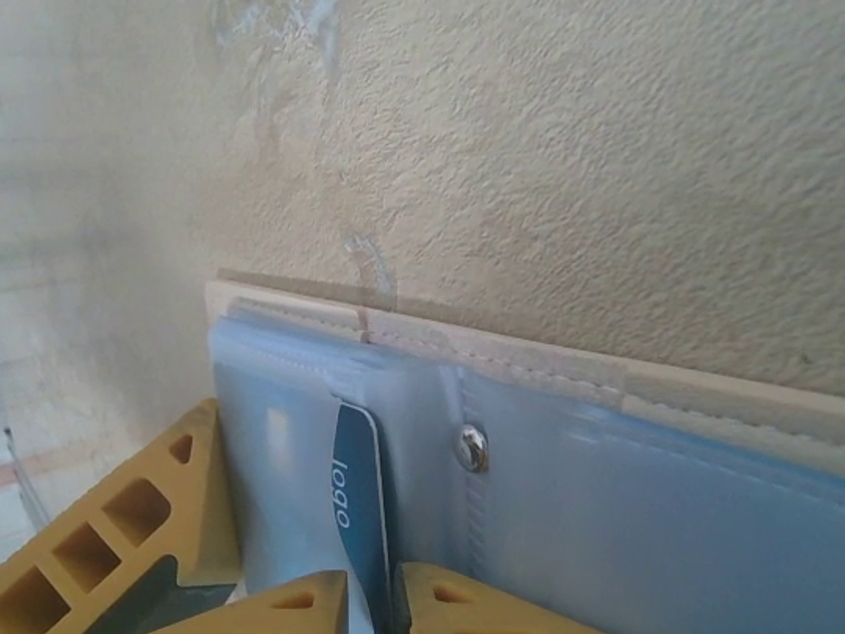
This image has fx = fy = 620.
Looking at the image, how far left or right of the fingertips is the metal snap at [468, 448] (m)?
Right: 0.013 metres.
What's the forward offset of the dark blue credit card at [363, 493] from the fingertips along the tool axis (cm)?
Approximately 1.1 centimetres.
